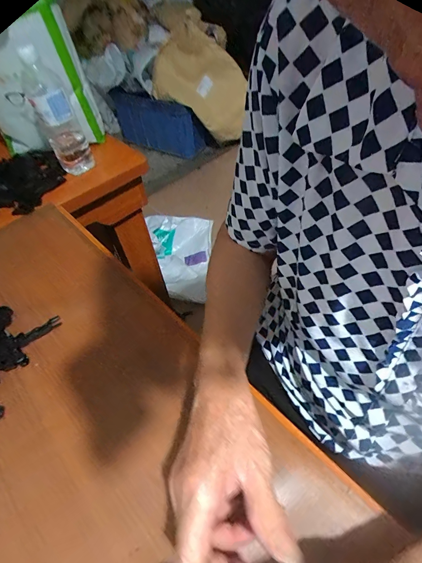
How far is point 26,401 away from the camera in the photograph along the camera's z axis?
34.6cm

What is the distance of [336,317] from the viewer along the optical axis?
0.990 feet

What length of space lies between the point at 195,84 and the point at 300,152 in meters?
1.81

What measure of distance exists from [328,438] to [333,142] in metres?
0.34

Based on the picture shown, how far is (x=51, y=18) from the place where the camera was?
60.4cm

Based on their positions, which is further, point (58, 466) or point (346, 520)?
point (58, 466)

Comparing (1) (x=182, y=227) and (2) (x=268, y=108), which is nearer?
(2) (x=268, y=108)

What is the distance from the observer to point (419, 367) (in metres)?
0.27

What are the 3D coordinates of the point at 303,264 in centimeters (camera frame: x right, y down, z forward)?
(8.7, -1.6, 29.9)

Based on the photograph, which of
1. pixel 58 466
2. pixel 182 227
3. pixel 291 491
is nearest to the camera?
pixel 291 491

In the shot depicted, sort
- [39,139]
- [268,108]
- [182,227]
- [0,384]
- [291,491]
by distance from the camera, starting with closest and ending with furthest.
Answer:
[268,108], [291,491], [0,384], [39,139], [182,227]

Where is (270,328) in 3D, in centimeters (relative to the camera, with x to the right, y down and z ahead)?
(8.4, 6.6, 45.3)

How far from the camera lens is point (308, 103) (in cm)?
21.9

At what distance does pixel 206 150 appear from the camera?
6.159ft

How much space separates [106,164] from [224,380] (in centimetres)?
64.9

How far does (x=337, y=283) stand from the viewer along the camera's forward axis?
0.28 meters

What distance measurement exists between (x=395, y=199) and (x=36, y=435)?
1.251 feet

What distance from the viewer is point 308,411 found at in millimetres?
401

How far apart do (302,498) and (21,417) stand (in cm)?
28.7

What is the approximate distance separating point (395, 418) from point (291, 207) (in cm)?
23.4

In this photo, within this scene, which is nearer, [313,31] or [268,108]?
[313,31]

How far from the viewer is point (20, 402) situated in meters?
0.34

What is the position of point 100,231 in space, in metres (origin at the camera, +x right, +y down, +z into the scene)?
(-0.245, -0.110, 0.706)
